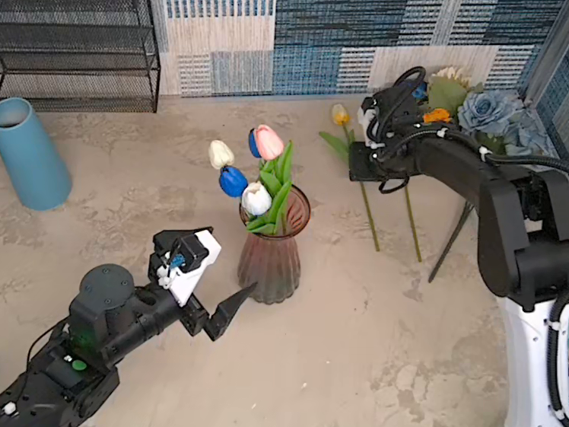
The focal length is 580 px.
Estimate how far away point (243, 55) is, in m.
1.21
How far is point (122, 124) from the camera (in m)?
1.21
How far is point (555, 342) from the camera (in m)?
0.62
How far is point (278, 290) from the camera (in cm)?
90.8
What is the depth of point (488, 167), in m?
0.68
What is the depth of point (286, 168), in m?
0.81
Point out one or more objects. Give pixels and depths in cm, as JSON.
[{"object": "black wire shelf rack", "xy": [70, 25], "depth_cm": 113.2}]
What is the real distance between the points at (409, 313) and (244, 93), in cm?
58.3
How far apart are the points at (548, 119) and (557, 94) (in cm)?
5.9
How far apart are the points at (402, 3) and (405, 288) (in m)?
0.54
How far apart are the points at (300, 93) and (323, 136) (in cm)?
15.9
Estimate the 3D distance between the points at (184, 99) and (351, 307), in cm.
58.6
